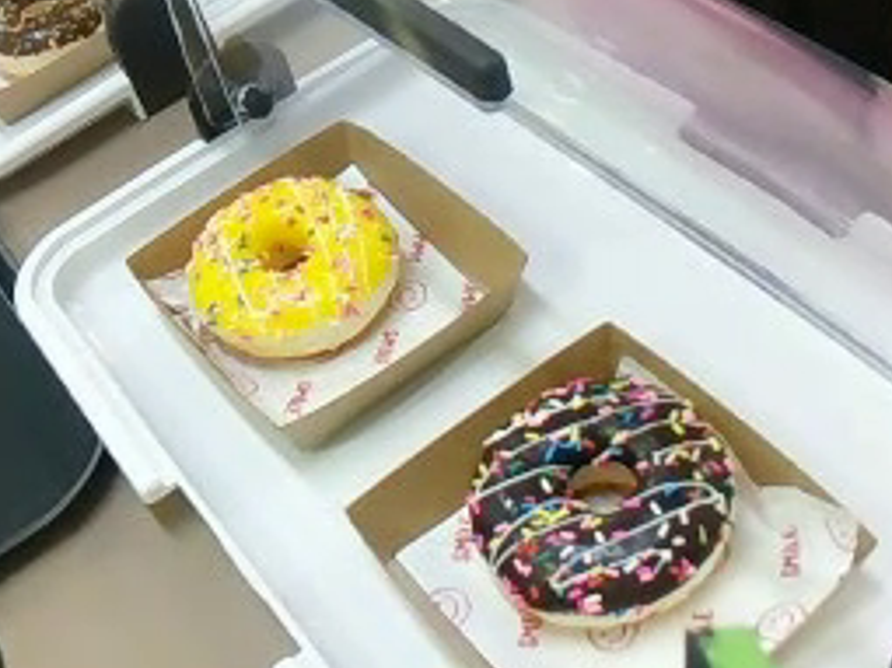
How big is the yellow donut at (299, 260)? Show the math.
Actual size: about 9.2 cm
Opposite edges: (190, 269), (397, 269)
Size in the image = 397 - 190 = 207 px
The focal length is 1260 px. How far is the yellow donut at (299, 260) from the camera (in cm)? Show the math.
Depth = focal length * actual size / size in the image = 1260 * 9.2 / 207 = 56.0 cm
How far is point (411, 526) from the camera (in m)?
0.464
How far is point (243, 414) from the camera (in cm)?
53.4
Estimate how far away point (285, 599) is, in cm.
45.7
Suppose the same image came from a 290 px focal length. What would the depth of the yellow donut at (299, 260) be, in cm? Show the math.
Depth = focal length * actual size / size in the image = 290 * 9.2 / 207 = 12.9 cm
